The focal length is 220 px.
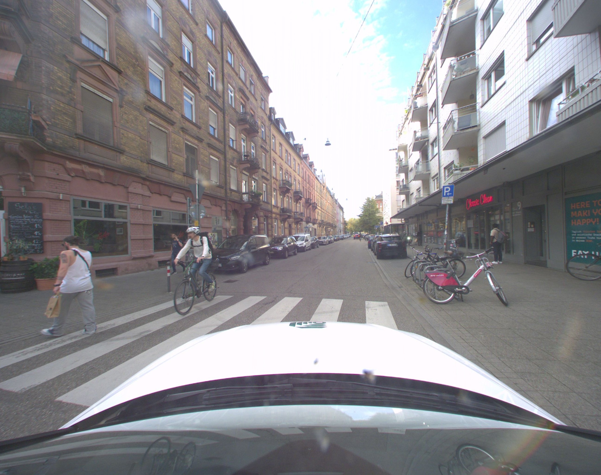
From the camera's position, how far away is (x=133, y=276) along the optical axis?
30.5 feet

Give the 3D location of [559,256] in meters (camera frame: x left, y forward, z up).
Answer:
(-8.28, 7.31, -0.66)

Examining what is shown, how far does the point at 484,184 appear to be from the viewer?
10297mm

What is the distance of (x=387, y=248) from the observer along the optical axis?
13922 mm

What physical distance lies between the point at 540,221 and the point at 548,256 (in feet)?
5.65

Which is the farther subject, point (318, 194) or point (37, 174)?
point (318, 194)

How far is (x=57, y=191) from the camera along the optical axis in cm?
767

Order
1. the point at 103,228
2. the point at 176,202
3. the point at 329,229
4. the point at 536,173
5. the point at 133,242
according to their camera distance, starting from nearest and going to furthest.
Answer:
1. the point at 536,173
2. the point at 133,242
3. the point at 176,202
4. the point at 103,228
5. the point at 329,229

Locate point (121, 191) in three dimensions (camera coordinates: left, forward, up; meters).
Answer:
(7.97, 9.79, 1.93)

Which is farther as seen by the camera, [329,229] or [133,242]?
[329,229]

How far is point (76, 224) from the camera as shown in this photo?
818 centimetres

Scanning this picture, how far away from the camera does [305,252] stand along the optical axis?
21.0 metres

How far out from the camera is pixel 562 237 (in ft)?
23.3

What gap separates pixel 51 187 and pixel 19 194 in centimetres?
74

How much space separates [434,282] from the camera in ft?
16.2

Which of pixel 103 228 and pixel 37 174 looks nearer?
pixel 37 174

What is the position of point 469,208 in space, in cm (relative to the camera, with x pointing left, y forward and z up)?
(-942, 1283, 156)

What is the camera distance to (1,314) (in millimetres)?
4932

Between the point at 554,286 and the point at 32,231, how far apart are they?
15.0m

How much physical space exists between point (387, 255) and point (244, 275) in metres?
8.79

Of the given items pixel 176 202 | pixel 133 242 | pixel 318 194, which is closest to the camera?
pixel 133 242

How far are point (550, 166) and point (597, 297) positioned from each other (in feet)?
16.6

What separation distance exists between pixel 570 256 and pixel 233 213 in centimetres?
1936
